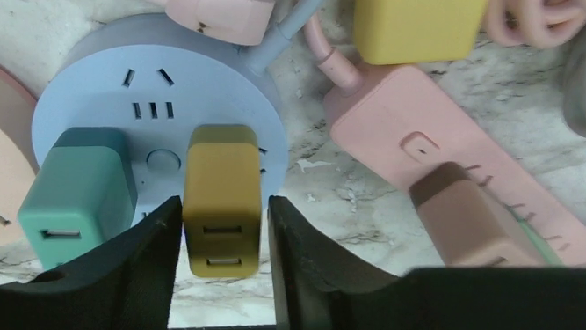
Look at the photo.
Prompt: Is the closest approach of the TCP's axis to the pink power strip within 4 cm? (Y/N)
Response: N

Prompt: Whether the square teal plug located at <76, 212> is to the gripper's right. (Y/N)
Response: N

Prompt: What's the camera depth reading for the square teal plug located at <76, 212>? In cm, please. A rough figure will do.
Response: 12 cm

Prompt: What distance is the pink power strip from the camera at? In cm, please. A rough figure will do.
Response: 16 cm

